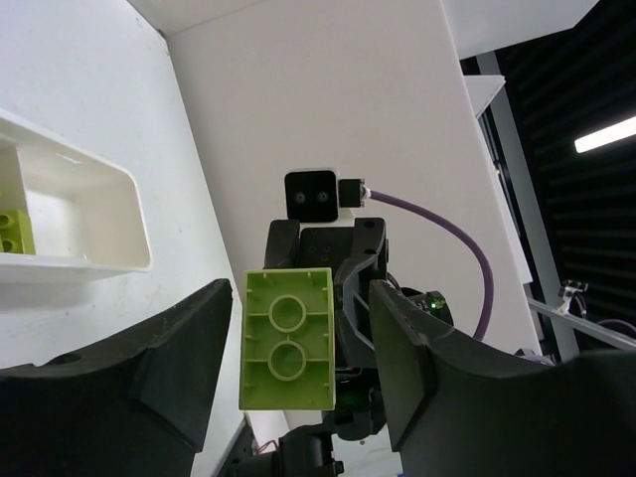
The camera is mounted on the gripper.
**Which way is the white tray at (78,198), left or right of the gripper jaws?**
For the white tray at (78,198), it's left.

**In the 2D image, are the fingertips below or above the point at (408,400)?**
The fingertips appear above the point at (408,400) in the 2D image.

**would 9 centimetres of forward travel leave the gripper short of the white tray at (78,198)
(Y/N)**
Y

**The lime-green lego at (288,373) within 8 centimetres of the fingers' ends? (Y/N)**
Y

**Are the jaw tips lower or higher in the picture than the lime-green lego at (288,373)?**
The jaw tips are higher in the picture.

